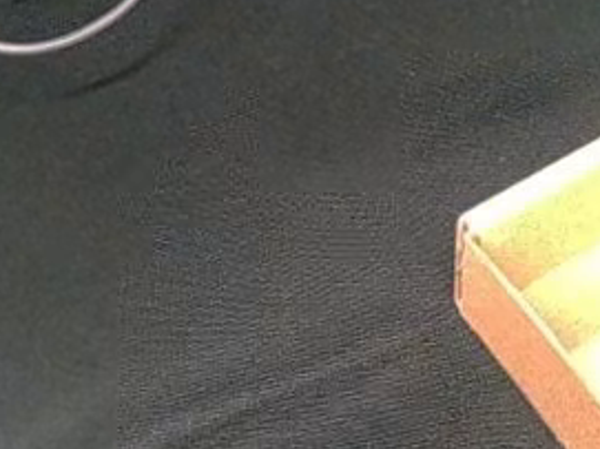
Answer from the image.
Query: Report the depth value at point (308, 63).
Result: ~289 millimetres
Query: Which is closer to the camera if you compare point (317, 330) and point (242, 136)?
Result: Point (317, 330)
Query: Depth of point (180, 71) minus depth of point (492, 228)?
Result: ~91 millimetres
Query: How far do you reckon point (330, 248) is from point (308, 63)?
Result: ~72 millimetres
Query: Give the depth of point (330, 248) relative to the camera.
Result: ~249 millimetres
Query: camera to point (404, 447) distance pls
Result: ~215 millimetres
